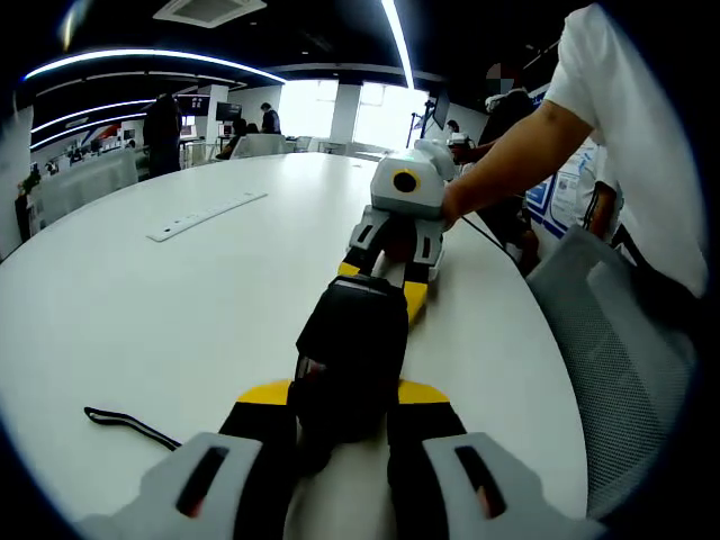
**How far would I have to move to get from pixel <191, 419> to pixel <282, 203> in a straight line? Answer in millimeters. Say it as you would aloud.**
Four hundred thirty-seven millimetres.

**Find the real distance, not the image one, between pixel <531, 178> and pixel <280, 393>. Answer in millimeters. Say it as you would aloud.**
Three hundred sixty-eight millimetres.

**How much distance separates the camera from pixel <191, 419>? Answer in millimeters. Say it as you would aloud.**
One hundred two millimetres.

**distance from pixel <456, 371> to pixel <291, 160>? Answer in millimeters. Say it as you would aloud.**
One thousand two hundred fifty-seven millimetres.

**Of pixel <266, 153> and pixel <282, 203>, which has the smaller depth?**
Pixel <282, 203>.

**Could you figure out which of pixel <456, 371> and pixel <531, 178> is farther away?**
Pixel <531, 178>.

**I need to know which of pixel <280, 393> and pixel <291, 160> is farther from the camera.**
Pixel <291, 160>.

